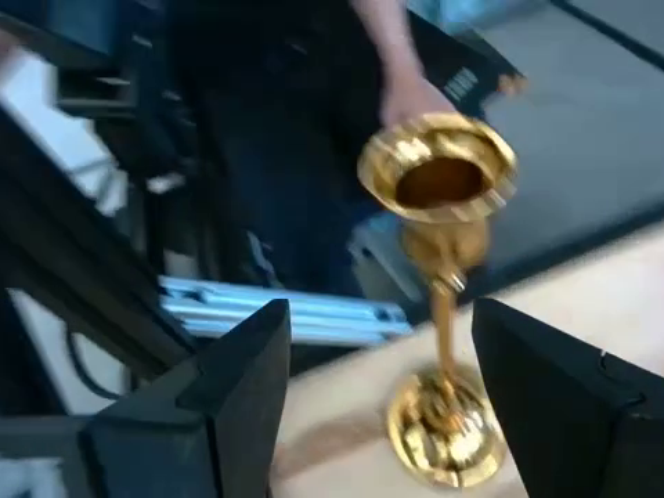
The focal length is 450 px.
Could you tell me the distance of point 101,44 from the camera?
311 millimetres

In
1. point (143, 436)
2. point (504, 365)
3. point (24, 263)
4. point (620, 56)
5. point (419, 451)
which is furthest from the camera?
point (620, 56)

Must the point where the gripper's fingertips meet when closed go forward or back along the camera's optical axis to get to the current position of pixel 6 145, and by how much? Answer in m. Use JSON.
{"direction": "forward", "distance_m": 0.025}

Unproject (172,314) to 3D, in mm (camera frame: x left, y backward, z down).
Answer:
(73, -208, 30)

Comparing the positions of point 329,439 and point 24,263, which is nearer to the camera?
point 24,263

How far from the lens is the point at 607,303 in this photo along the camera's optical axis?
26.8 cm

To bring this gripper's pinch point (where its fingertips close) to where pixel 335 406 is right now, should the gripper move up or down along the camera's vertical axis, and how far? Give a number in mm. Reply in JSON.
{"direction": "down", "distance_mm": 74}

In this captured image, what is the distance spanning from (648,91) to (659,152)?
32.8 centimetres

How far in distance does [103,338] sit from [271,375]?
112 millimetres

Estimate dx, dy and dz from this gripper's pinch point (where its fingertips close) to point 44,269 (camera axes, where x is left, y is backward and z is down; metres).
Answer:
(0.106, -0.037, -0.012)

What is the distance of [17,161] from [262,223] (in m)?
0.254

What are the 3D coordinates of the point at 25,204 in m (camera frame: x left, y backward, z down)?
(0.093, -0.138, -0.014)

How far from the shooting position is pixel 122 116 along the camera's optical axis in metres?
0.357

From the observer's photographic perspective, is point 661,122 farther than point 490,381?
Yes

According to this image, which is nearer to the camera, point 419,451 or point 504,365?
point 504,365

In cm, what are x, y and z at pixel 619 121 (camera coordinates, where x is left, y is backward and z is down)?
(-98.4, -148.9, -43.8)

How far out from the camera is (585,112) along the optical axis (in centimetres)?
155.1

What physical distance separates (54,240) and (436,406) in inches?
7.63

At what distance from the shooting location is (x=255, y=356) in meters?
0.076

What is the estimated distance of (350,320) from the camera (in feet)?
0.879

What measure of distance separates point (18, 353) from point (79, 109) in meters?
0.288

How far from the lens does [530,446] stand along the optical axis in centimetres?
8.0

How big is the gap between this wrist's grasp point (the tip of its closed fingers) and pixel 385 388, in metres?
0.170

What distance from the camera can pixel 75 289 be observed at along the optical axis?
15.4cm

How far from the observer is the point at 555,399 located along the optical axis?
7.2 centimetres

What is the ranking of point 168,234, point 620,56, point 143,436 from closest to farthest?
point 143,436, point 168,234, point 620,56

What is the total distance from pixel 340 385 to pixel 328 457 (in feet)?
0.133
